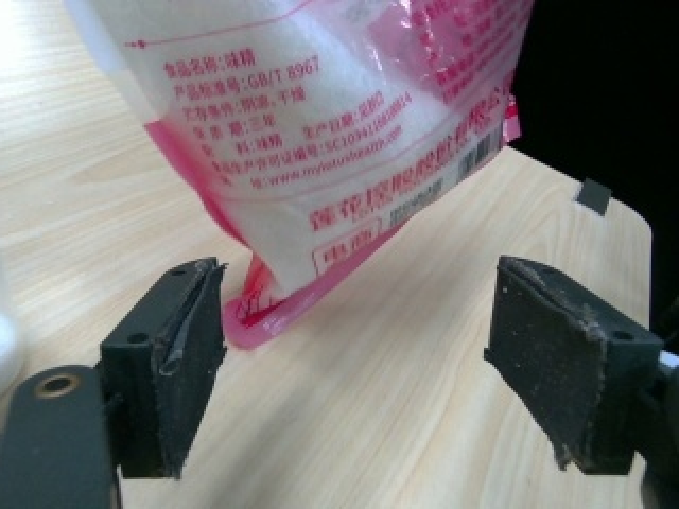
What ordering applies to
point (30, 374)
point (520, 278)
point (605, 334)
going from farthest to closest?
point (30, 374), point (520, 278), point (605, 334)

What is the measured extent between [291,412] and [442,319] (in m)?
0.085

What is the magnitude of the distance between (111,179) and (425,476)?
0.181 metres

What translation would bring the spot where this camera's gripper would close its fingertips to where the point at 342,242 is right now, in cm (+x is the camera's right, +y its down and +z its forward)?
(-0.4, -1.1, 2.6)

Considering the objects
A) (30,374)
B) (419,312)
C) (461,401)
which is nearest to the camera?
(30,374)

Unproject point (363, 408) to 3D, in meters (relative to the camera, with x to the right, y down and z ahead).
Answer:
(0.008, 0.053, 0.159)

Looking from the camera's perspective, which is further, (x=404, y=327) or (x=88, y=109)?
(x=88, y=109)

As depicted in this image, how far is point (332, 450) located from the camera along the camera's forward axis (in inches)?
5.71

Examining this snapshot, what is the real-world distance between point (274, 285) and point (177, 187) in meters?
0.098

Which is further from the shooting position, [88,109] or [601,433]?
[88,109]

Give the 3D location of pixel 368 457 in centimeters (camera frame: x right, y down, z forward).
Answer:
(0.9, 6.5, 14.7)

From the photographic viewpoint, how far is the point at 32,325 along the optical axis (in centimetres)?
14.5

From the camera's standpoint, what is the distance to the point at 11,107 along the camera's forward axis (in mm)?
228

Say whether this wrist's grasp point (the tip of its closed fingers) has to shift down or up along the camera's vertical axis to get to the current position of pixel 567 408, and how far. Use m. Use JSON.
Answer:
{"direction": "down", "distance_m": 0.018}

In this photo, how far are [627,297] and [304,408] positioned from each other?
0.203 meters

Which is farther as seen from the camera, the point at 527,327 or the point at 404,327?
the point at 404,327

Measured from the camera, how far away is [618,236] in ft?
1.015

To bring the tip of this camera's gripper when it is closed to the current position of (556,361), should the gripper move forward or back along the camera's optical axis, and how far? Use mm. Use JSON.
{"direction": "back", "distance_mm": 33}

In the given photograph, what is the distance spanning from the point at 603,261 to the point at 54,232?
0.290m

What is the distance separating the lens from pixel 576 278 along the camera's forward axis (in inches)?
10.17

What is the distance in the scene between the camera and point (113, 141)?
0.231 m

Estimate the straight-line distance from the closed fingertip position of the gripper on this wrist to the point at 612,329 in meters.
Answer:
0.056

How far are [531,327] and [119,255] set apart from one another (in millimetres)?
152

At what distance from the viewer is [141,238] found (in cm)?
18.8

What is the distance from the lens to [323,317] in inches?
7.28

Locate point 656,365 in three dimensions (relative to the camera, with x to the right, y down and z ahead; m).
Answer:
(0.046, 0.016, 0.069)

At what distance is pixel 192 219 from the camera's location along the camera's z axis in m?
0.205
